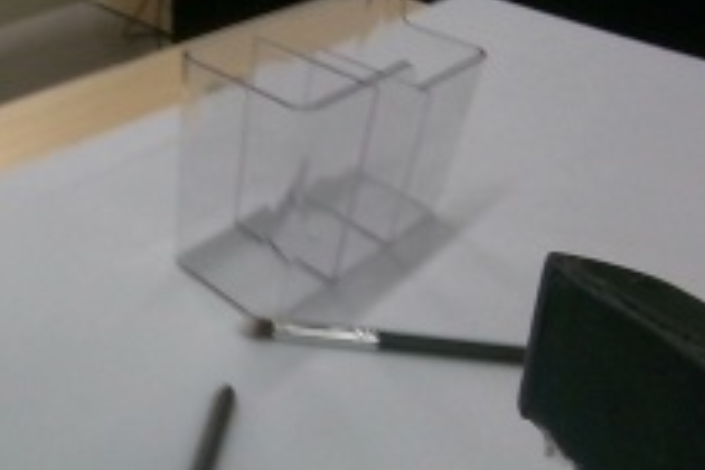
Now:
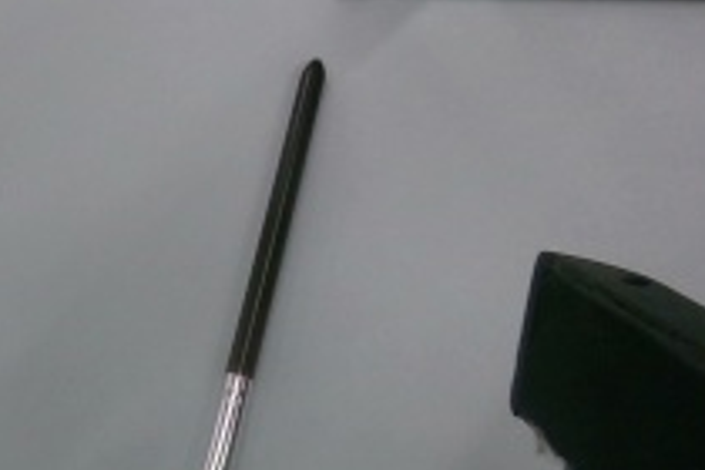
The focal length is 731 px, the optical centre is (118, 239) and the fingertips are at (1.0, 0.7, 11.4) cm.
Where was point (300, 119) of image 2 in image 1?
[212, 429]
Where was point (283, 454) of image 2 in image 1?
out of view
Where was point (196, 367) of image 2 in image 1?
out of view
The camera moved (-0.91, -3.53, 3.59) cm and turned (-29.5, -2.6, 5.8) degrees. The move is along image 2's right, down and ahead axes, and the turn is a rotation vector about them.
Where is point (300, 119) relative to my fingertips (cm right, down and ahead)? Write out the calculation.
Match in image 1: (212, 429)
Lens distortion: small
Without the rotation = (212, 429) rotated by (29.5, 2.6, -5.8) degrees = (247, 32)
Parallax in y = 32 - 119 = -87 px
Pixels from centre = 32 - 239 = -207 px
Depth = (focal length * move down - pixels from centre * move ahead) / parallax = (731 * (-3.53) - (-207) * 3.59) / (-87) = (-2580.43 - (-743.13)) / (-87) = -1837.3 / (-87) = 21.1 cm
Right of the camera = (x - centre x) * depth / focal length = (300 - 118) * 21.1 / 731 = 5.3 cm
Down from the camera = (y - centre y) * depth / focal length = (119 - 239) * 21.1 / 731 = -3.5 cm
From the fingertips = (right, down, depth) - fingertips = (5.3, -3.5, 21.1) - (1.0, 0.7, 11.4) = (4.3, -4.2, 9.7) cm
Between the fingers? no
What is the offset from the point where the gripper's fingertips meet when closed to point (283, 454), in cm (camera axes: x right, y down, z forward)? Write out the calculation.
Match in image 1: out of view, so can't triangulate
Estimated depth: about 18.4 cm
Right of the camera = (x - centre x) * depth / focal length = (283 - 118) * 18.4 / 731 = 4.2 cm
Down from the camera = (y - centre y) * depth / focal length = (454 - 239) * 18.4 / 731 = 5.4 cm
From the fingertips = (right, down, depth) - fingertips = (4.2, 5.4, 18.4) - (1.0, 0.7, 11.4) = (3.2, 4.7, 7.0) cm
Between the fingers? no
